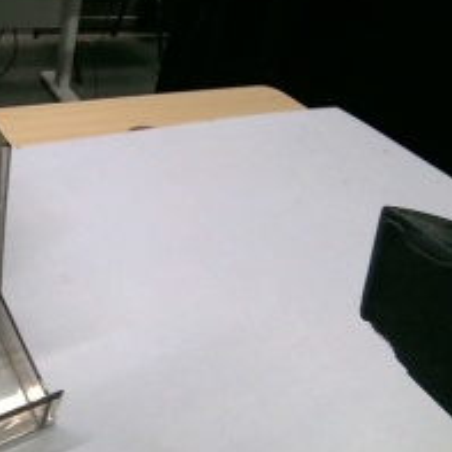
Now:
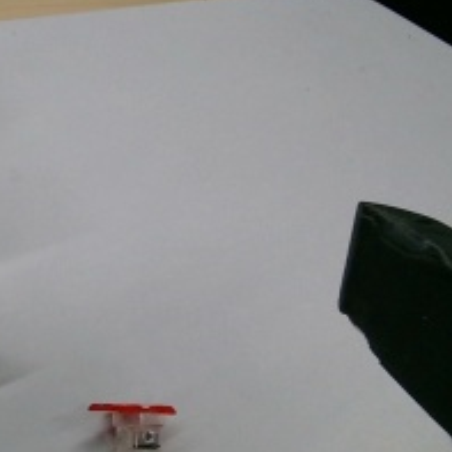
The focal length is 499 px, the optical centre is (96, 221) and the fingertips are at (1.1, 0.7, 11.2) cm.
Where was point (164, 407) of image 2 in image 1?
out of view
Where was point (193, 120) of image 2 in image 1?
[209, 230]
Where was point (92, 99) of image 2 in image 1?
[124, 212]
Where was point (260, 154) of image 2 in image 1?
[266, 259]
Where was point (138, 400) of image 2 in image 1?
out of view
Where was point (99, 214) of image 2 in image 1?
[137, 310]
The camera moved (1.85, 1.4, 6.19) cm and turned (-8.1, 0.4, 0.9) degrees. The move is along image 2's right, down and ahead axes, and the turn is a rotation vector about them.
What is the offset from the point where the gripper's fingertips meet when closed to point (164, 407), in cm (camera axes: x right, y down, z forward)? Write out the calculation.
Same point in image 1: out of view, so can't triangulate
Depth ≈ 15.2 cm
Right of the camera = (x - centre x) · depth / focal length = (164 - 96) · 15.2 / 499 = 2.1 cm
Down from the camera = (y - centre y) · depth / focal length = (407 - 221) · 15.2 / 499 = 5.7 cm
Offset = (right, down, depth) - fingertips = (2.1, 5.7, 15.2) - (1.1, 0.7, 11.2) = (1.0, 5.0, 4.0) cm
Would closing now pinch that exact spot? no
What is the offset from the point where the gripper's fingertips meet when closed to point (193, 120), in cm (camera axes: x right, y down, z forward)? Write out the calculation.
Same point in image 1: (209, 230)
Lens distortion: small
Without the rotation = (209, 230) rotated by (8.1, -0.4, -0.9) degrees = (206, 157)
Shift in y = 157 - 120 = 37 px
Pixels from centre = 157 - 221 = -64 px
Depth = (focal length · move down - pixels from centre · move ahead) / shift = (499 · 1.4 - (-64) · 6.19) / 37 = (698.6 - (-396.16)) / 37 = 1094.76 / 37 = 29.6 cm
Right of the camera = (x - centre x) · depth / focal length = (193 - 96) · 29.6 / 499 = 5.8 cm
Down from the camera = (y - centre y) · depth / focal length = (120 - 221) · 29.6 / 499 = -6.0 cm
Offset = (right, down, depth) - fingertips = (5.8, -6.0, 29.6) - (1.1, 0.7, 11.2) = (4.7, -6.7, 18.4) cm
Would closing now pinch that exact spot? no
